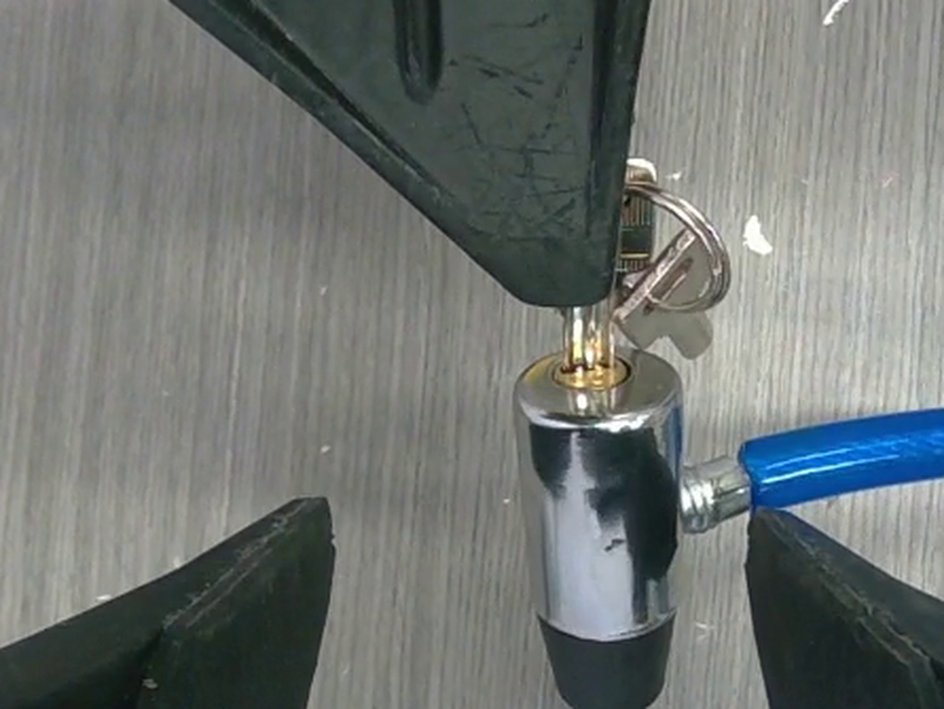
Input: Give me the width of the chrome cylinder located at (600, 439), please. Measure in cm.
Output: 2 centimeters.
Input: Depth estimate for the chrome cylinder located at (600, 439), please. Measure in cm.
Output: 12 centimeters.
